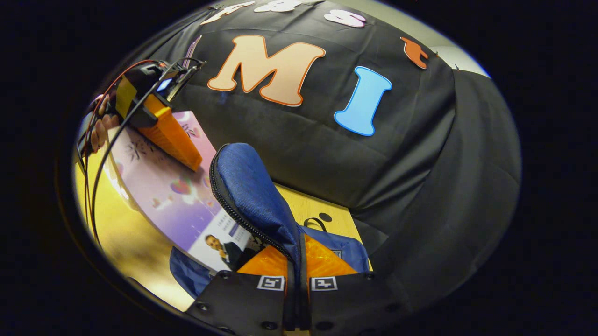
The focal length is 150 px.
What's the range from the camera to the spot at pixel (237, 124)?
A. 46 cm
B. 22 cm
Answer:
A
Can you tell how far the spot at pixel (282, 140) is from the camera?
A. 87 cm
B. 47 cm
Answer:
B
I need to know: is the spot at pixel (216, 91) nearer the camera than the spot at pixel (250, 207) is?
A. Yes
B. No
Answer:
B
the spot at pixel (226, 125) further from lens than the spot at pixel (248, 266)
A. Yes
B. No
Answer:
A
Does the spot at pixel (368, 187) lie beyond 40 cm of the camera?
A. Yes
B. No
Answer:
A
